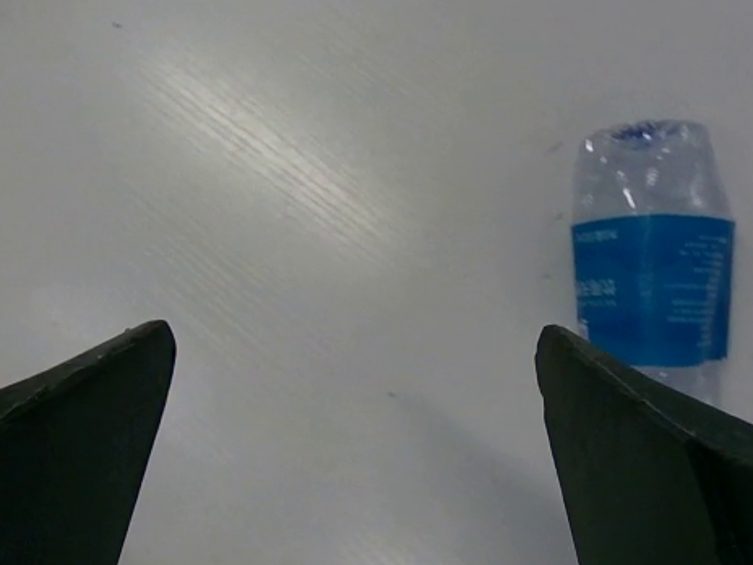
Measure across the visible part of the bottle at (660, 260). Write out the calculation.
True size ≈ 6.7 cm
Edges: (575, 257), (730, 263)
Size in pixels = sqrt((730 - 575)^2 + (263 - 257)^2) = 155 px
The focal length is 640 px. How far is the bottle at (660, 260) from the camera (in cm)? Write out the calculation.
Distance from the camera = focal length * true size / size in pixels = 640 * 6.7 / 155 = 27.7 cm
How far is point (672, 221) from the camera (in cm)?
26.4
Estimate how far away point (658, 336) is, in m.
0.26
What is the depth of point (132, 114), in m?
0.36
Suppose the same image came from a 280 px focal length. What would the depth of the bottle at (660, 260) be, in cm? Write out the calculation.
Distance from the camera = focal length * true size / size in pixels = 280 * 6.7 / 155 = 12.1 cm
